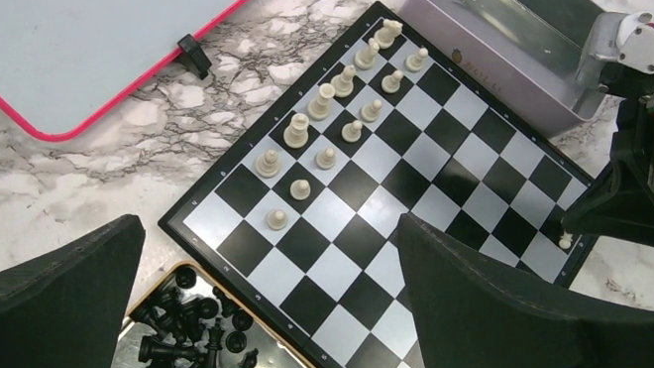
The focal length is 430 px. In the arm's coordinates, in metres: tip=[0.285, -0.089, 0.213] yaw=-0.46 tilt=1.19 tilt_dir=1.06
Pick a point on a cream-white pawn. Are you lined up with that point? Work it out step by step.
Cream-white pawn: at (318, 109)
Where the gripper would land if lowered vertically: (247, 269)
Gap right in the image: about 0.054 m
Gap up in the image: about 0.126 m
Image right, in the arm's axes = (cos(yaw), sin(yaw)) = (cos(-0.46), sin(-0.46)) = (0.896, -0.444)
Image up, in the arm's axes = (-sin(yaw), cos(yaw)) = (0.444, 0.896)
Move = gap right * image right + gap up * image up = 0.054 * (0.896, -0.444) + 0.126 * (0.444, 0.896) = (0.104, 0.089) m
New position = tip + move = (0.285, -0.089) + (0.104, 0.089) = (0.389, 0.000) m
Distance to move = sqrt(0.104^2 + 0.089^2) = 0.137 m
Lined up (within 0.02 m)? 0.137 >= 0.02, so no
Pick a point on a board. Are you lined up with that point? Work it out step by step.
Board: at (450, 162)
Where the gripper would land if lowered vertically: (247, 269)
Gap right in the image: about 0.170 m
Gap up in the image: about 0.090 m
Image right, in the arm's axes = (cos(yaw), sin(yaw)) = (cos(-0.46), sin(-0.46)) = (0.896, -0.444)
Image up, in the arm's axes = (-sin(yaw), cos(yaw)) = (0.444, 0.896)
Move = gap right * image right + gap up * image up = 0.170 * (0.896, -0.444) + 0.090 * (0.444, 0.896) = (0.192, 0.005) m
New position = tip + move = (0.285, -0.089) + (0.192, 0.005) = (0.477, -0.084) m
Distance to move = sqrt(0.192^2 + 0.005^2) = 0.192 m
Lined up (within 0.02 m)? 0.192 >= 0.02, so no
